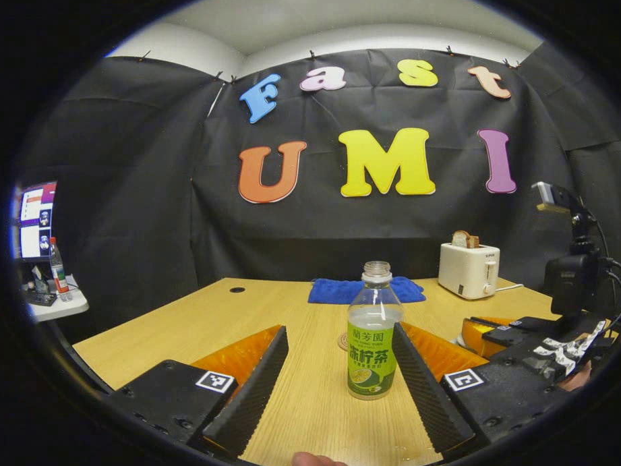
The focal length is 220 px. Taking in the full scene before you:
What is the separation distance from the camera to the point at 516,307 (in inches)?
12.53

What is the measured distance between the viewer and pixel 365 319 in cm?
17.8

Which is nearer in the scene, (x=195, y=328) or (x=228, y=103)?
(x=195, y=328)

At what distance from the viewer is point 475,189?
612 mm

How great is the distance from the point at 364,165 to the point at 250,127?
573 millimetres

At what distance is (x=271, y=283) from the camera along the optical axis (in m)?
0.739

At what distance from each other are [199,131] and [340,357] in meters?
1.204

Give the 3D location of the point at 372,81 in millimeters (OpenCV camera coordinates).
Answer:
(246, -790, 718)

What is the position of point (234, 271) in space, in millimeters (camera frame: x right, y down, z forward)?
(-328, 181, 865)

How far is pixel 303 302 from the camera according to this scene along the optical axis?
1.824 ft

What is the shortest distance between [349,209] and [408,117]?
0.506 m

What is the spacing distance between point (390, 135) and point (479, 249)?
1.834ft

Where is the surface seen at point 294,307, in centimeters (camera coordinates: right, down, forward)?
(-4.6, 21.5, 52.4)

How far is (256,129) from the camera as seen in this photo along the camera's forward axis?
85.6 centimetres

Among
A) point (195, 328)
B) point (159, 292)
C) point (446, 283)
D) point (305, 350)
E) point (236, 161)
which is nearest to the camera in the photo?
point (305, 350)

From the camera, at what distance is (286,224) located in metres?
0.792

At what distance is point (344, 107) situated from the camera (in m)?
0.751

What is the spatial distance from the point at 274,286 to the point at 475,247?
2.164 feet

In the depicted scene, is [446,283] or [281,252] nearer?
[446,283]

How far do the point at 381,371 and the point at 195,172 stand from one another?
1.080m

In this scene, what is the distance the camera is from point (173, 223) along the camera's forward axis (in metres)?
0.803

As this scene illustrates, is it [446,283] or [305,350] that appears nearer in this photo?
[305,350]

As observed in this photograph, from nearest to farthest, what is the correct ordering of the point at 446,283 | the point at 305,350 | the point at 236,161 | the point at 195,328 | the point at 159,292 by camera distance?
the point at 305,350
the point at 195,328
the point at 446,283
the point at 159,292
the point at 236,161
